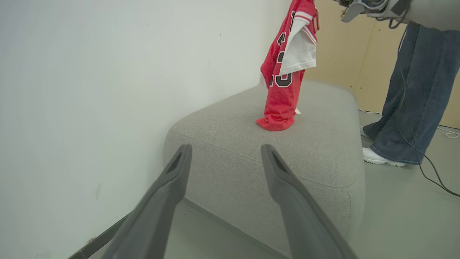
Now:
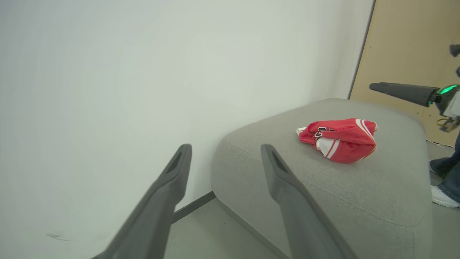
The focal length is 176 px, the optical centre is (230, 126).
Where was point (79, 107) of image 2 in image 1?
out of view
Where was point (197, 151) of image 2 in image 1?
[142, 145]
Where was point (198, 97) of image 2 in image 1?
[134, 85]
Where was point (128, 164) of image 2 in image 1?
[55, 171]
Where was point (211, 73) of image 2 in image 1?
[146, 56]
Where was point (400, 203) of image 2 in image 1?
[336, 167]
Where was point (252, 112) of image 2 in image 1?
[202, 97]
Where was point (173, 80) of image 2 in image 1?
[97, 66]
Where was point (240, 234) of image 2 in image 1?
[201, 221]
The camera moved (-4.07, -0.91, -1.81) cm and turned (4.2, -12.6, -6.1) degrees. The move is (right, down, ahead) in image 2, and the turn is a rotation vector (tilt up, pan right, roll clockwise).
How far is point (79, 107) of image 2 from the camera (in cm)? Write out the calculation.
Same point in image 1: out of view, so can't triangulate
Depth by eye ≈ 34.3 cm
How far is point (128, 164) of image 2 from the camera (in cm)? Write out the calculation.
Same point in image 1: (55, 171)
Lens distortion: too large to triangulate
Depth by eye ≈ 45.4 cm
